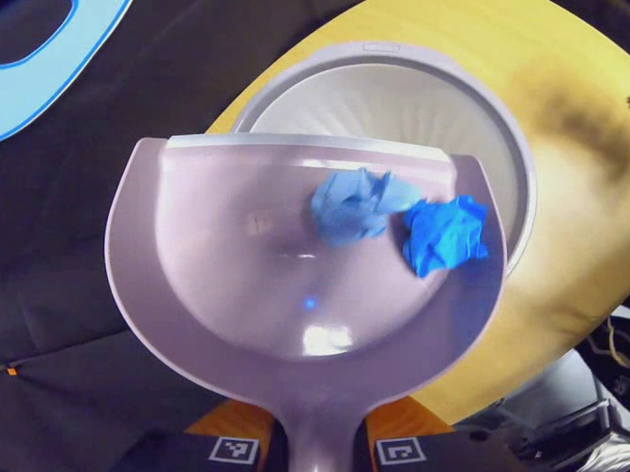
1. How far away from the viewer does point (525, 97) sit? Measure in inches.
6.9 inches.
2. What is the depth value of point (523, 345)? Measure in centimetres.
19.3 centimetres.
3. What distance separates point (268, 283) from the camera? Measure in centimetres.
14.5 centimetres.
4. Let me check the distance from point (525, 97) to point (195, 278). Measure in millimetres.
280 millimetres.
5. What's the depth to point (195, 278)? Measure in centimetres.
14.3 centimetres.
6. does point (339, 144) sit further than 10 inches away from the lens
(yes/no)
No.
